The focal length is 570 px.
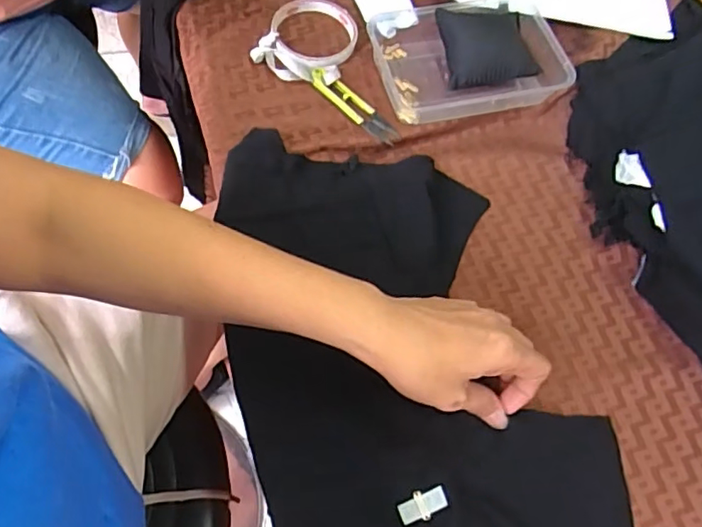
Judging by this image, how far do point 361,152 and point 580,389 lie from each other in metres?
0.264

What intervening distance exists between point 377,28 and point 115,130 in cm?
34.5

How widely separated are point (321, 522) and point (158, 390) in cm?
22.5

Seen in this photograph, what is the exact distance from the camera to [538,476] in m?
0.424

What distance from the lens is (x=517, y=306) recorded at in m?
0.494

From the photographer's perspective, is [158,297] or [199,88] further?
[199,88]

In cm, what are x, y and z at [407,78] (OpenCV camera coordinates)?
(5.5, -18.2, 55.4)

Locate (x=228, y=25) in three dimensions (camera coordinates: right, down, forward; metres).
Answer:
(-0.119, -0.231, 0.530)

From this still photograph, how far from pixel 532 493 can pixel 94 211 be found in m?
0.347

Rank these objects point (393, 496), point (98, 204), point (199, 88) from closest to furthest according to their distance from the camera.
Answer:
point (98, 204) < point (393, 496) < point (199, 88)

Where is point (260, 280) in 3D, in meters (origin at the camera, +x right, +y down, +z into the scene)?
(-0.055, 0.010, 0.341)

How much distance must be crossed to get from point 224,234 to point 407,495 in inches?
8.69

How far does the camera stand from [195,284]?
1.098 ft

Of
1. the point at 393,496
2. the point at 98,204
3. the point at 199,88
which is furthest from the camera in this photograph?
the point at 199,88

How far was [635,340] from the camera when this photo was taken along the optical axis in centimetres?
49.8

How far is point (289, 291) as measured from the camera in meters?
0.342

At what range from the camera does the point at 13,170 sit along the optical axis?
29.7cm

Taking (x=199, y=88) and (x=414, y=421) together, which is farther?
(x=199, y=88)

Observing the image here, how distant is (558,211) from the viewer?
1.733 ft

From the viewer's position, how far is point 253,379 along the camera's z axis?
425mm

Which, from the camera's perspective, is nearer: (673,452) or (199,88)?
(673,452)

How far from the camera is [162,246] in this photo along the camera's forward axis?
326 millimetres

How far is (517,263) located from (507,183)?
0.079 m
